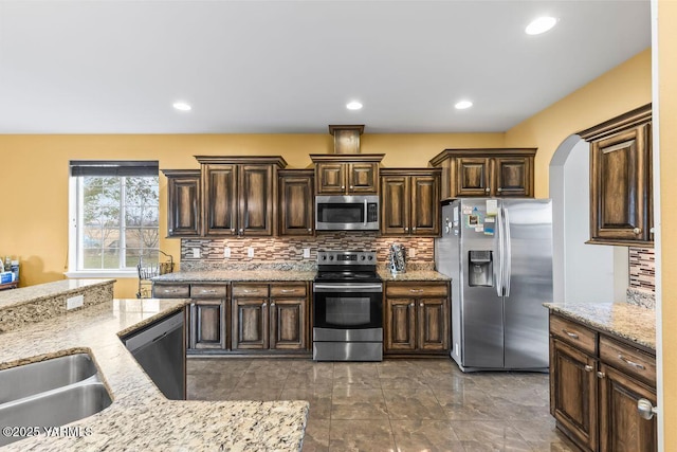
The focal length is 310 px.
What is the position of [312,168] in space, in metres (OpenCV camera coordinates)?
(-0.32, -0.70, 3.82)

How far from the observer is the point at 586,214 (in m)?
3.63

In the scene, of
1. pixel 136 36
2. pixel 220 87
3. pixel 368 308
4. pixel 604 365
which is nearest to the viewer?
pixel 604 365

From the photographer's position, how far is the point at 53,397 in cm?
115

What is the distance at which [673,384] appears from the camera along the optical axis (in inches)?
36.7

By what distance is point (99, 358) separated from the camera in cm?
129

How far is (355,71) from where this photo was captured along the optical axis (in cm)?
252

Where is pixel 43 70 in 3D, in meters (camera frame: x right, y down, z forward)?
(-2.36, -1.24, 2.49)

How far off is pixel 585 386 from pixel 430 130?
3.07 metres

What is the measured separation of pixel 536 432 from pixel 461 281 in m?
1.33

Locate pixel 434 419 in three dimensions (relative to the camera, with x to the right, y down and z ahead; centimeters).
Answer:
(73, 148, 239)

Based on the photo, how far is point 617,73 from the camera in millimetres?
2441

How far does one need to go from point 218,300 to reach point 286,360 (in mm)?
1014

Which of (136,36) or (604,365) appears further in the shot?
(136,36)

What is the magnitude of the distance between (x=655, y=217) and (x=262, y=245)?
3.69 meters

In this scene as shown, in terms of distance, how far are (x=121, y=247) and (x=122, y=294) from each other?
0.63 metres

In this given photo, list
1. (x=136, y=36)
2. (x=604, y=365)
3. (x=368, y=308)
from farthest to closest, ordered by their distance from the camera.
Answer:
1. (x=368, y=308)
2. (x=136, y=36)
3. (x=604, y=365)

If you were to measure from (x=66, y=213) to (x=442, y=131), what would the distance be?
5.07m

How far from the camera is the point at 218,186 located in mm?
3760

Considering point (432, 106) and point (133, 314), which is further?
point (432, 106)

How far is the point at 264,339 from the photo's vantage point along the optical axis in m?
3.50

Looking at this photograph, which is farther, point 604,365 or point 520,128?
point 520,128

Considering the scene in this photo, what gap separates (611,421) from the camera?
1.70 metres
